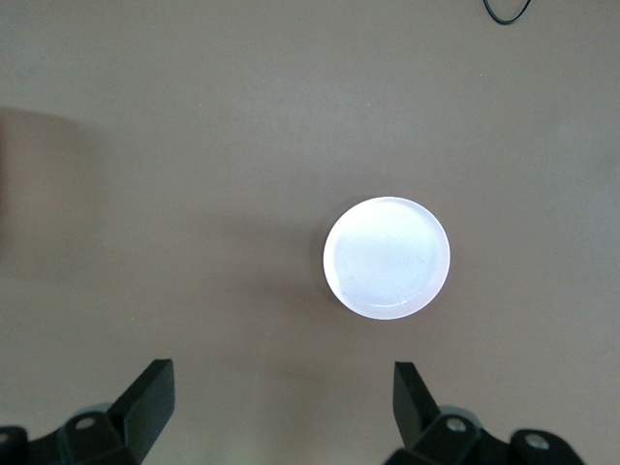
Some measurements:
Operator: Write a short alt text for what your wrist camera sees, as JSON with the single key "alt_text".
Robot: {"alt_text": "A round white dish on a plain greyish-beige surface, with two black gripper fingers at the bottom edge."}
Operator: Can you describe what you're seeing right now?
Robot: I see a round, white, plate-like object on a plain greyish-beige surface, with my two black gripper fingers at the bottom of the view and a bit of dark cable at the top.
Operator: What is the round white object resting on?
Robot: A plain greyish-beige surface
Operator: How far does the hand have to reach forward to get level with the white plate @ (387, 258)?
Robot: Around 16 in.
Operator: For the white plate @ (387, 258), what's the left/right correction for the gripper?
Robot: Right 5 in.
